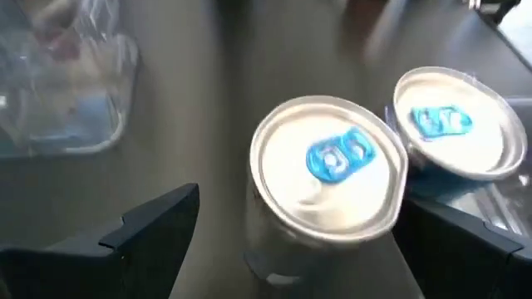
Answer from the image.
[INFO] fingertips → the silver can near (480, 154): 71 mm
